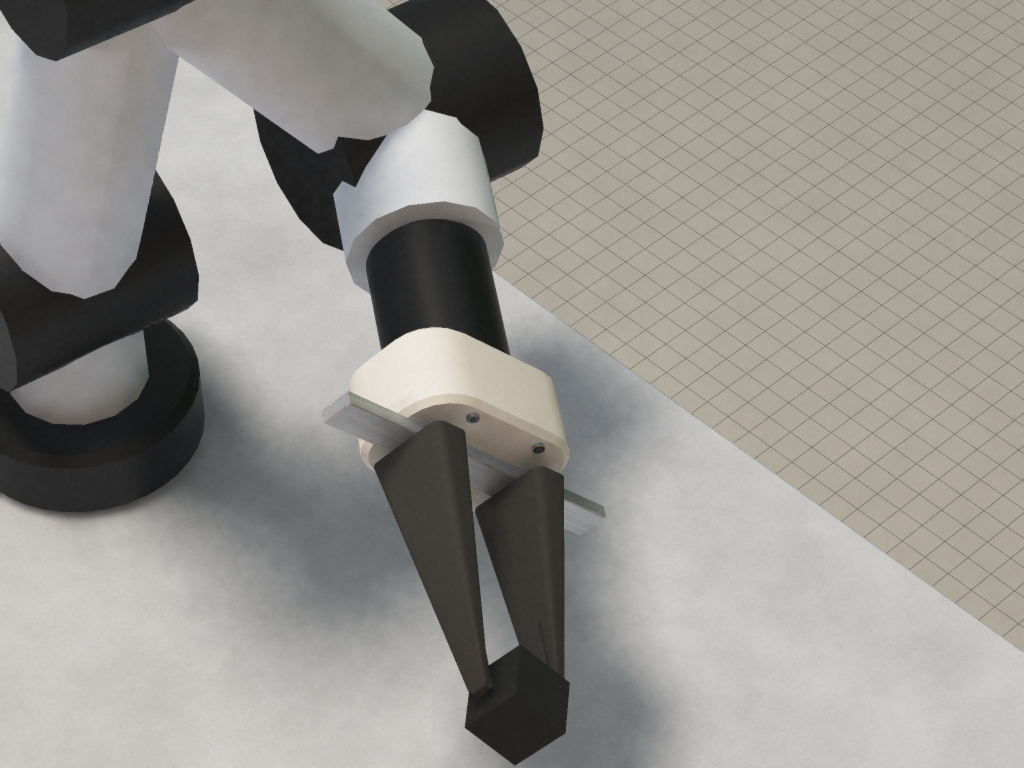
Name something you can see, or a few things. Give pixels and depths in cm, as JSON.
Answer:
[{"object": "cube", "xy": [519, 706], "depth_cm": 103.2}]

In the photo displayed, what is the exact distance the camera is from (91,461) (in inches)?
50.67

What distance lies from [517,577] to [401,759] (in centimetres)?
15.2

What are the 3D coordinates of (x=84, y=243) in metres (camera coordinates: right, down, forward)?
(-0.166, -0.055, 1.198)

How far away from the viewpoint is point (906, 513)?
217.3cm

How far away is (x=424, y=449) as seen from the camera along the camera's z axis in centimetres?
107.6

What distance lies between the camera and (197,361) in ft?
4.36

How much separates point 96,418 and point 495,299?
237mm

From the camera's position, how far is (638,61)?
8.281ft

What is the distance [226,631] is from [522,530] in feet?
0.68

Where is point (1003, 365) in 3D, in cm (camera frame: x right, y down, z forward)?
(36.3, -1.4, 227.5)

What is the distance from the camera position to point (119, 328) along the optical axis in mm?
1261

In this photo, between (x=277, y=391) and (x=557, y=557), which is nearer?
(x=557, y=557)

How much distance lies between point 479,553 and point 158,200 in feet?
0.65

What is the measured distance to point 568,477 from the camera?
4.341ft

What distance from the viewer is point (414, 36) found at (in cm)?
117.1

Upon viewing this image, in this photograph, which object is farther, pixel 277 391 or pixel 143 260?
pixel 277 391

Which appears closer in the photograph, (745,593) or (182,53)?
(182,53)
